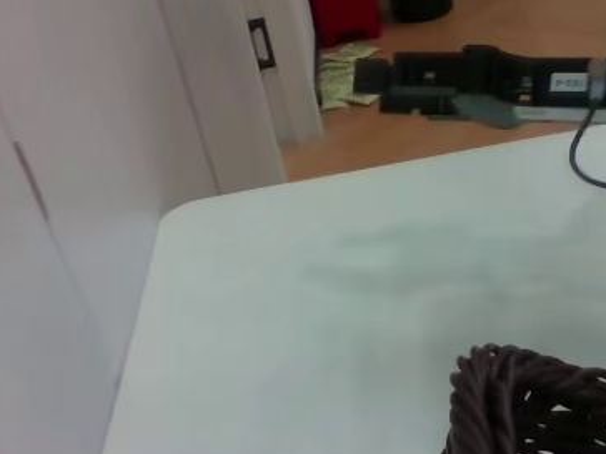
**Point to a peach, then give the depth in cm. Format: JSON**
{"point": null, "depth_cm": null}

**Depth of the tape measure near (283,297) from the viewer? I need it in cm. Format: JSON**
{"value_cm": null}

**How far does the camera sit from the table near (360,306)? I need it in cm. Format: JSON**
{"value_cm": 60.1}

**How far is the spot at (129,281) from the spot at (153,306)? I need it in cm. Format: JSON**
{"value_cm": 2.3}

